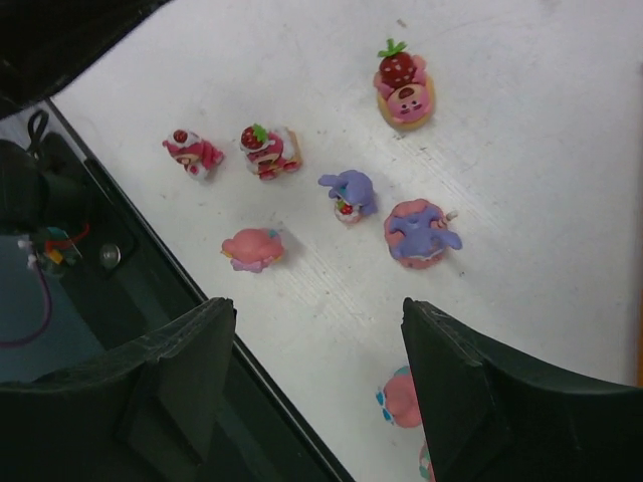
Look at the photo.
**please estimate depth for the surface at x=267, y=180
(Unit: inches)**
About 16.6 in.

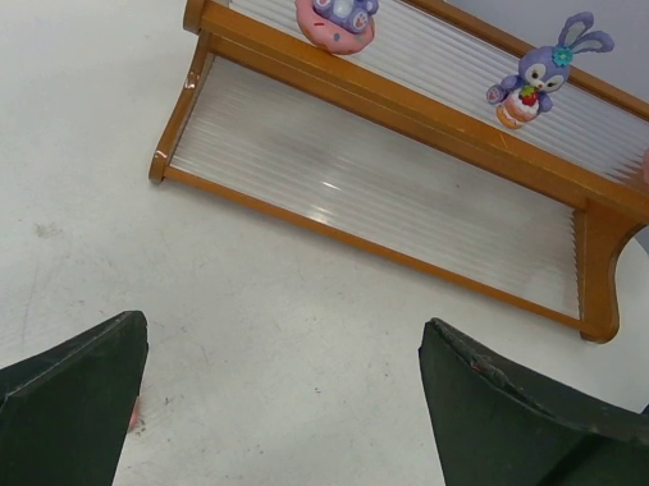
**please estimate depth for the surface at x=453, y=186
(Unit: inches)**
About 23.0 in.

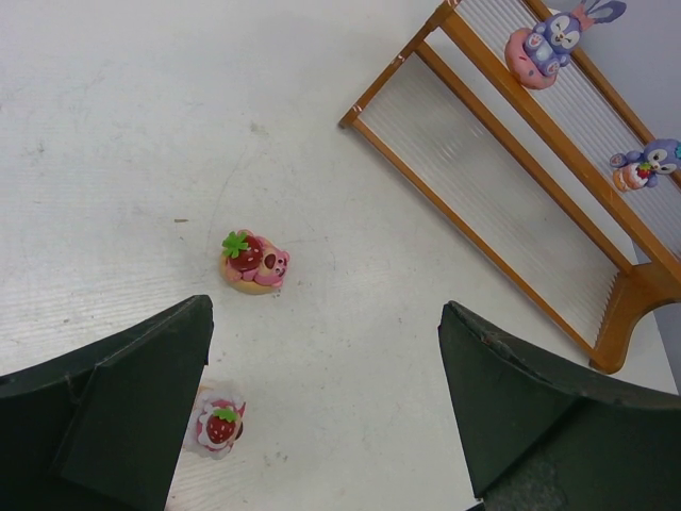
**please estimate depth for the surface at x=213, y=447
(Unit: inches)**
About 12.0 in.

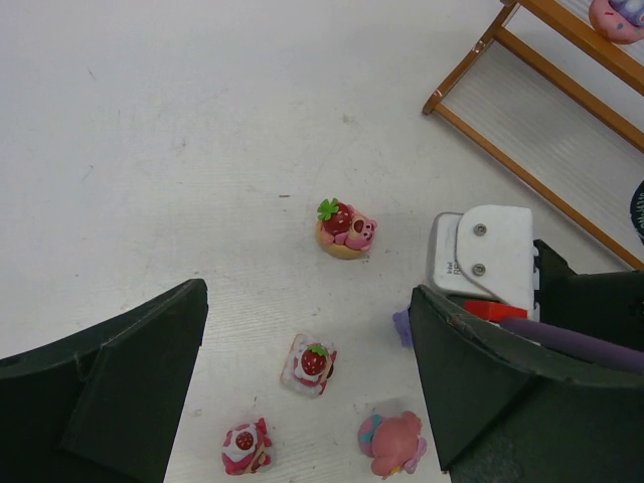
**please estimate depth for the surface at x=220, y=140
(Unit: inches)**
About 17.4 in.

